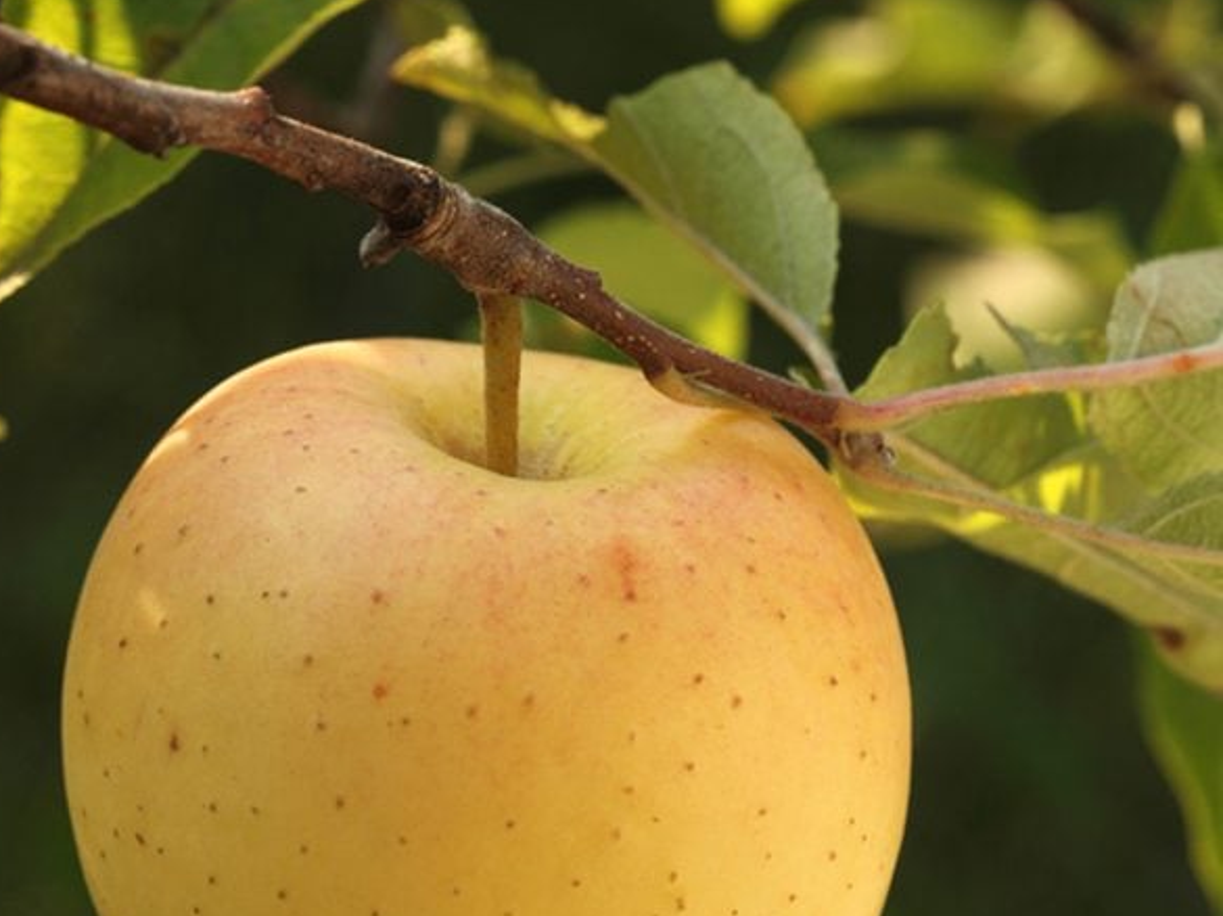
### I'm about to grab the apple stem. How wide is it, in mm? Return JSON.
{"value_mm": 3}

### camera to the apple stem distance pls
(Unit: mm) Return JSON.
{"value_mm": 297}

